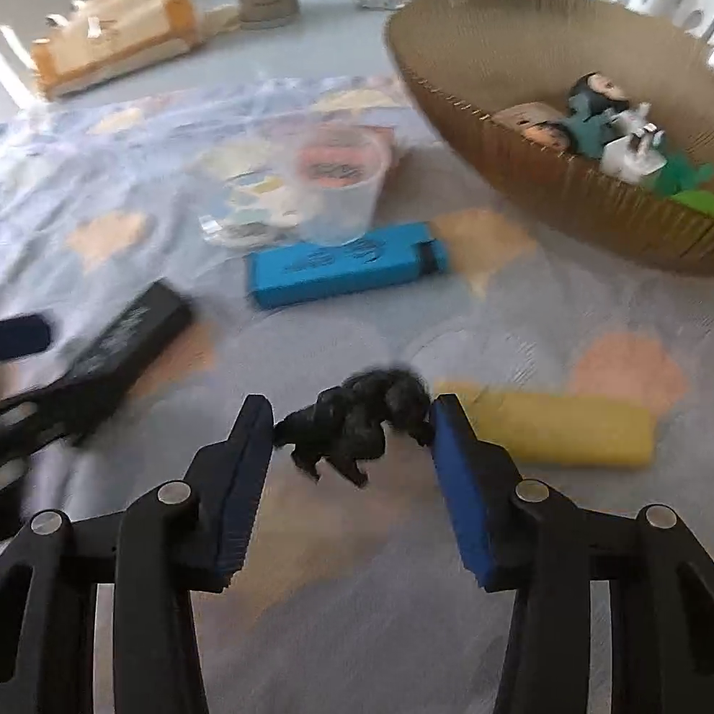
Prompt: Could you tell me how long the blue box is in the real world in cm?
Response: roughly 8.0 cm

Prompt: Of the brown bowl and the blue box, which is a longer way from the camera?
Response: the brown bowl

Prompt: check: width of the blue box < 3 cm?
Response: yes

